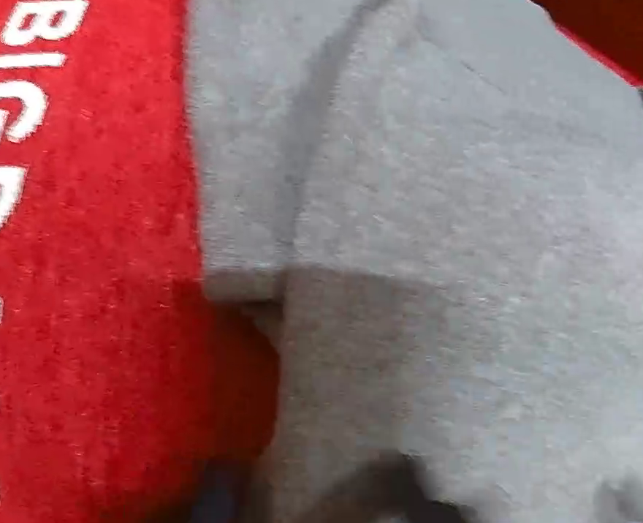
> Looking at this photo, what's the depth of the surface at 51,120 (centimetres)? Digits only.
12.5
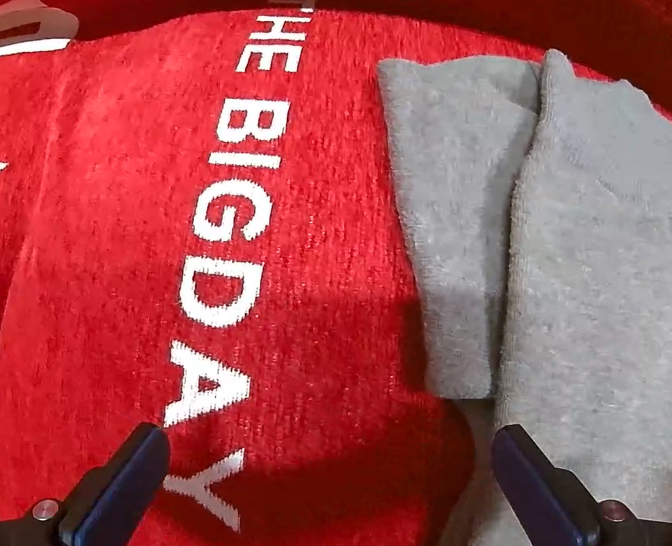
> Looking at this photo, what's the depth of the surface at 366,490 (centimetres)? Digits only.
13.8
